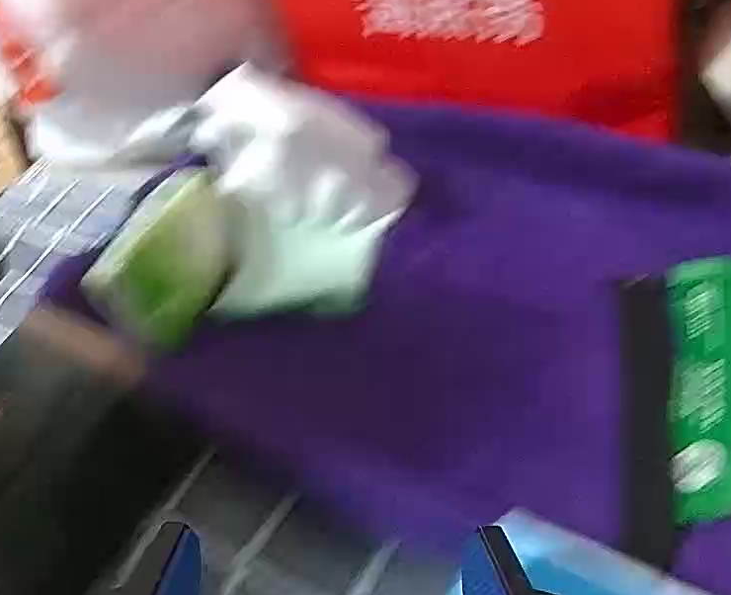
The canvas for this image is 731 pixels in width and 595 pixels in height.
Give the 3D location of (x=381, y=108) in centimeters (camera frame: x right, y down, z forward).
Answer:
(1.0, -10.9, 34.0)

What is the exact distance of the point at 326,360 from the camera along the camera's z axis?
0.255m

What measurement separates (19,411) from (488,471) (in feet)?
0.561

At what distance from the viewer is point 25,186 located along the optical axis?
442 millimetres

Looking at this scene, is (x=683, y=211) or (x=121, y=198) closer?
(x=683, y=211)

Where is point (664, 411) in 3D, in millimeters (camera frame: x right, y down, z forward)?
(113, 39, 206)

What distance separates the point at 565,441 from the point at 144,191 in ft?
0.859

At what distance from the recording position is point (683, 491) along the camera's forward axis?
0.182m

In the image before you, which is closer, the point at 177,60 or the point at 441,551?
the point at 441,551

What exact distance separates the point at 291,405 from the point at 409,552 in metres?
0.079

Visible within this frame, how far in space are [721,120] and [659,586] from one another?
0.871 ft

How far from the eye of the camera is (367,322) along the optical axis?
0.871 feet

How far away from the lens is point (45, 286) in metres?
0.278

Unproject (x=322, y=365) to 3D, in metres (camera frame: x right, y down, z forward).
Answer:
(-0.018, 0.028, 0.253)

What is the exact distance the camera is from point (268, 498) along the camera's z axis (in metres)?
0.218

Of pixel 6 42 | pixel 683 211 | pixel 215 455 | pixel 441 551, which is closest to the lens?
pixel 441 551

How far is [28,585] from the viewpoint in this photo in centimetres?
17.3

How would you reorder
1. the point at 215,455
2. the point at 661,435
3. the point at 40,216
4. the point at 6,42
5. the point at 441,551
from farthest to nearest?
1. the point at 40,216
2. the point at 6,42
3. the point at 215,455
4. the point at 661,435
5. the point at 441,551

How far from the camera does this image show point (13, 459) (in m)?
0.177

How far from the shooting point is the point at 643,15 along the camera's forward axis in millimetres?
238

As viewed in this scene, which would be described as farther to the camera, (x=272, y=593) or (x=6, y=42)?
(x=6, y=42)

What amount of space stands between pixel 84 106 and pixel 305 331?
0.239 metres

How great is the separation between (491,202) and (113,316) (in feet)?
0.646
